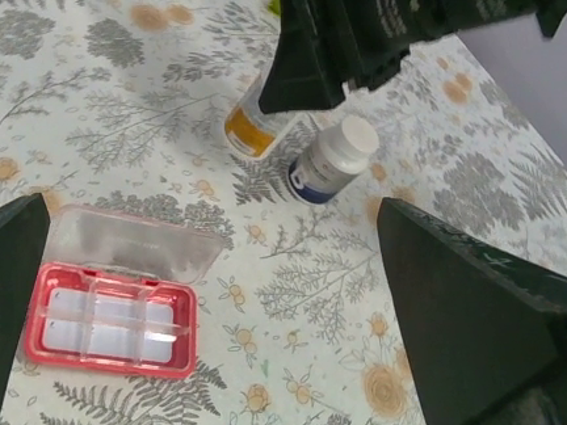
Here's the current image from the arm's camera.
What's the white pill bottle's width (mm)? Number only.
47

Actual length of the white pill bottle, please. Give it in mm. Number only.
94

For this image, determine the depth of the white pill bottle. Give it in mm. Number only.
486

